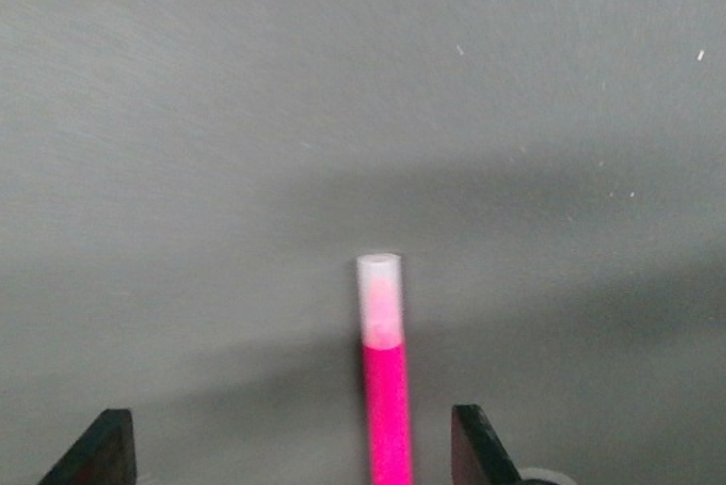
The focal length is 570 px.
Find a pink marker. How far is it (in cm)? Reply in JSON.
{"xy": [379, 270], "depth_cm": 22.7}
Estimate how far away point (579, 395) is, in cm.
24.8
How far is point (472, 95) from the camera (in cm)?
22.0
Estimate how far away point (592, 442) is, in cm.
25.3
